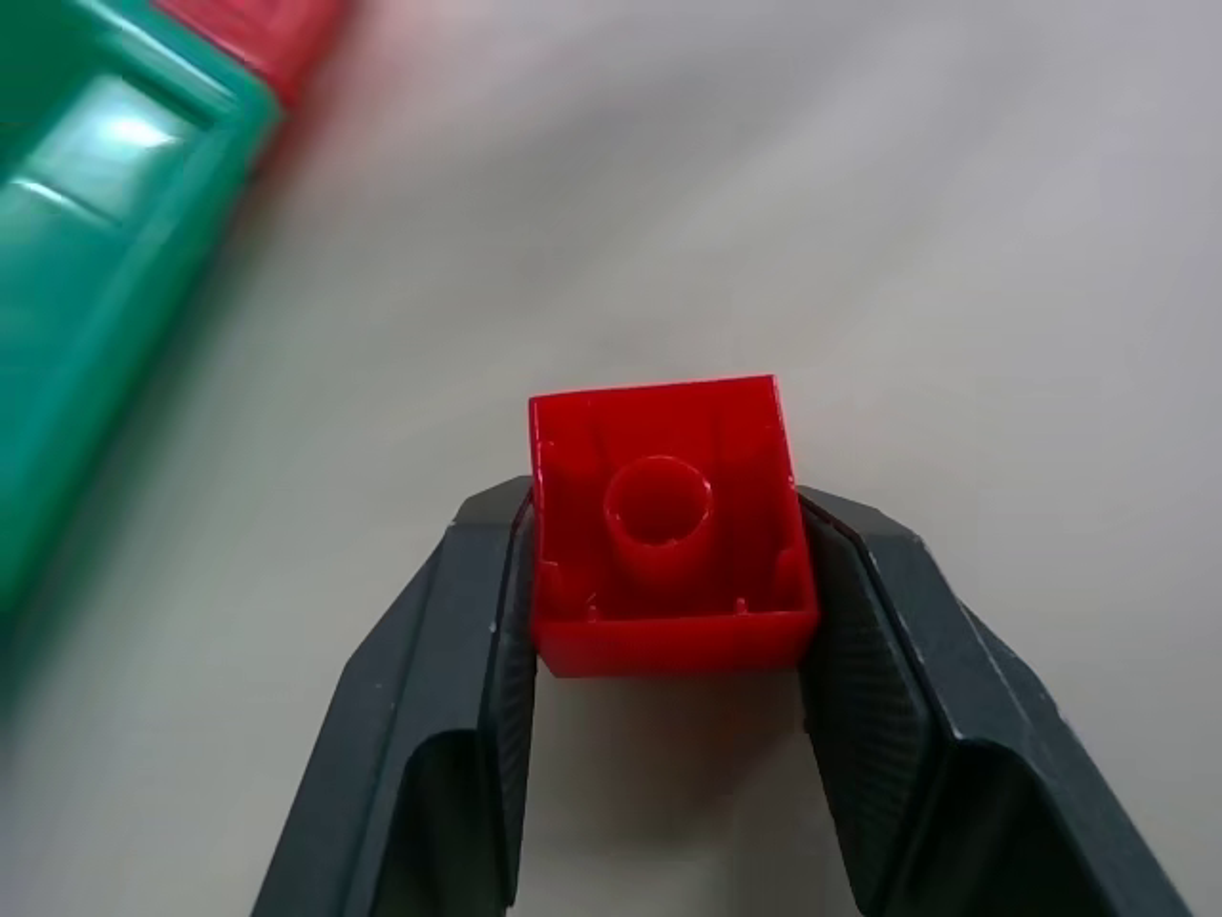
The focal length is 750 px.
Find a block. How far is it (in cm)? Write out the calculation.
Position in the image: (669, 526)
Edges: (659, 387), (679, 673)
Size in pixels = √((679 − 659)² + (673 − 387)²) = 287 px
Actual size ≈ 3.5 cm
Depth = focal length × actual size / size in pixels = 750 × 3.5 / 287 = 9.1 cm
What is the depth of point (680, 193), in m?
0.153
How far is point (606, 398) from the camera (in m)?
0.094
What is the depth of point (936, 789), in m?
0.061
